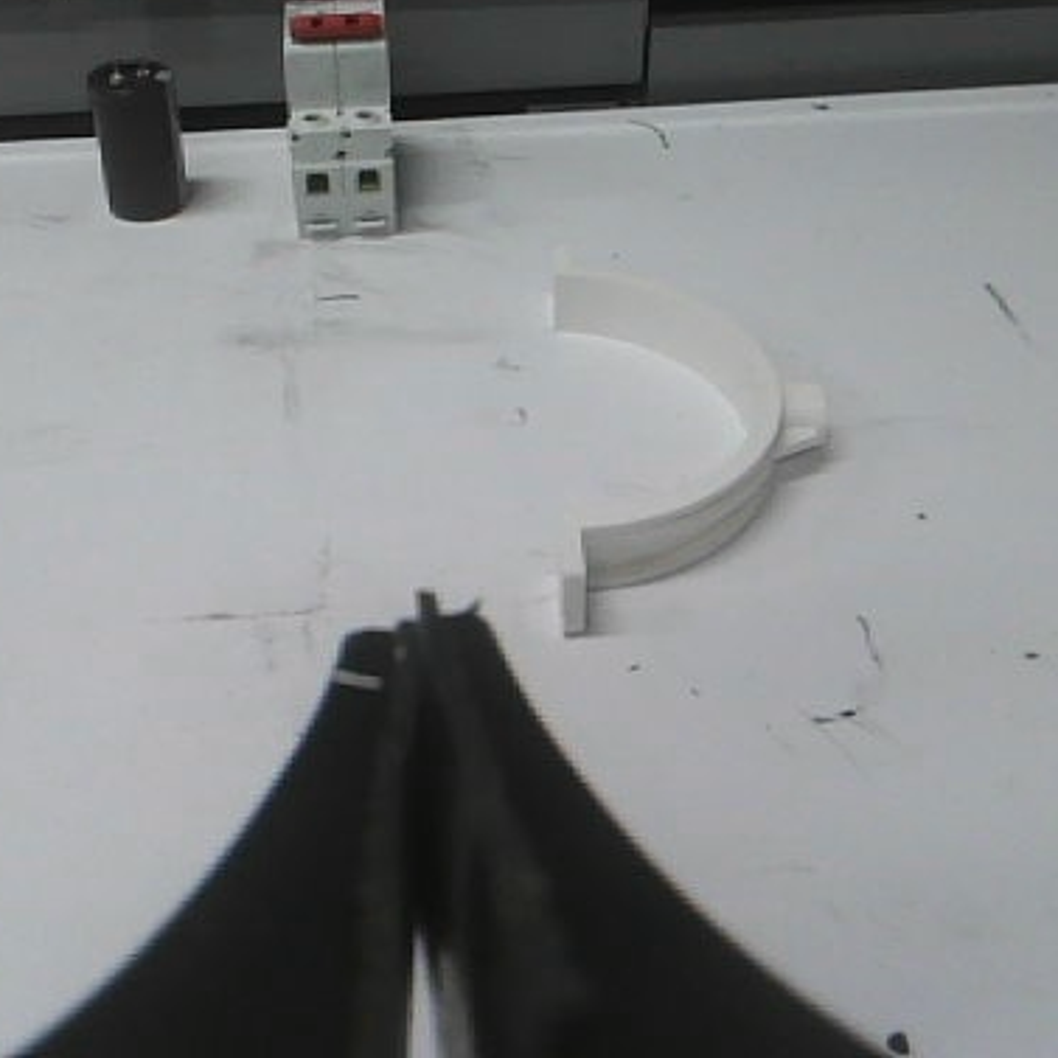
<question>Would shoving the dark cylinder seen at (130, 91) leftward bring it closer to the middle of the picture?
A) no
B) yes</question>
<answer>A</answer>
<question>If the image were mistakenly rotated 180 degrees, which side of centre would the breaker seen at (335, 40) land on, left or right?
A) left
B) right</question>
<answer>B</answer>
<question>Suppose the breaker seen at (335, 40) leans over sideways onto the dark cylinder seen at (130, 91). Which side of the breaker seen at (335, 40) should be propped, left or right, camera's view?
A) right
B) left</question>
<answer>B</answer>
